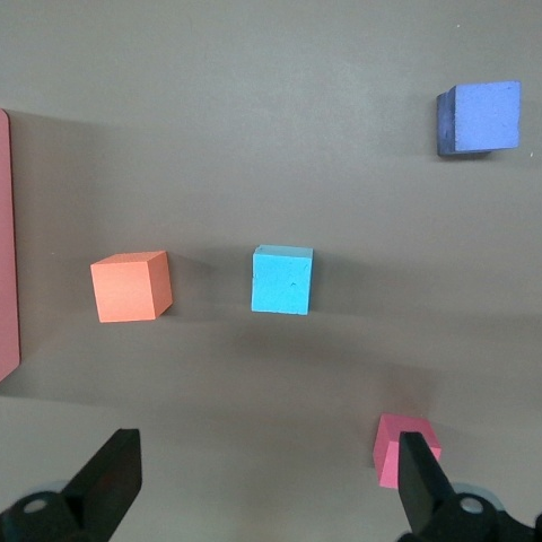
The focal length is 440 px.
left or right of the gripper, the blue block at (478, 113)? To reach the blue block at (478, 113), the hand has to go right.
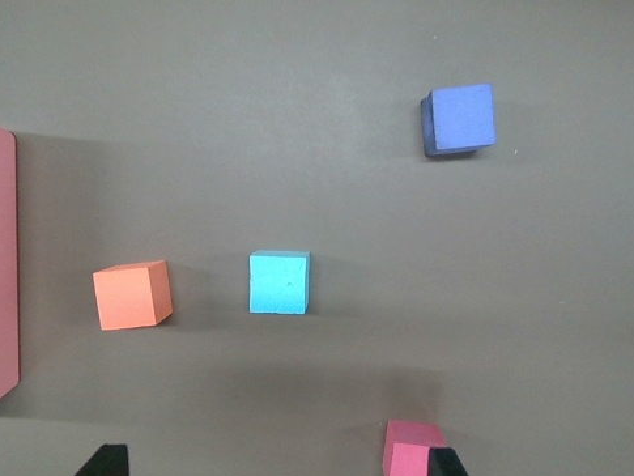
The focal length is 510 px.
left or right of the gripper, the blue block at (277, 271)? To reach the blue block at (277, 271), the hand has to go left.
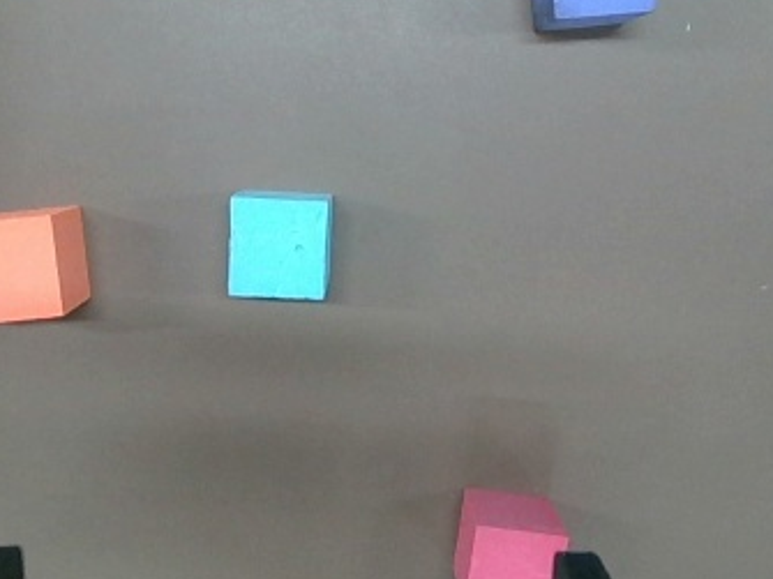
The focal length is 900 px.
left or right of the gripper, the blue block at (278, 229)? To reach the blue block at (278, 229), the hand has to go left.
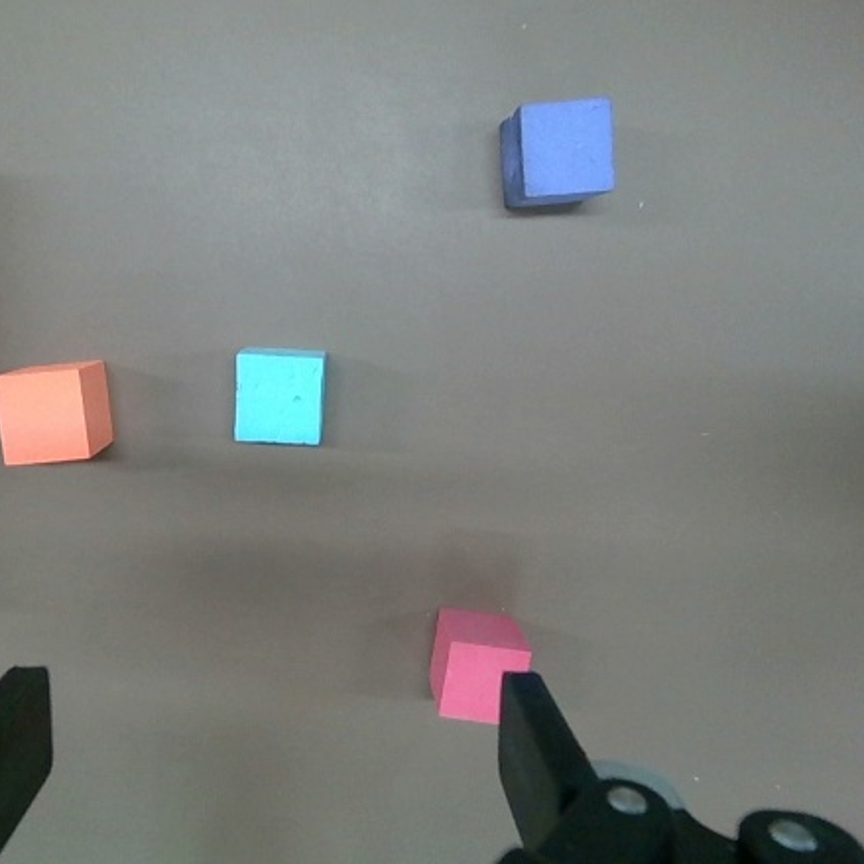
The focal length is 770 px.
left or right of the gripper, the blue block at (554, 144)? To reach the blue block at (554, 144), the hand has to go right.
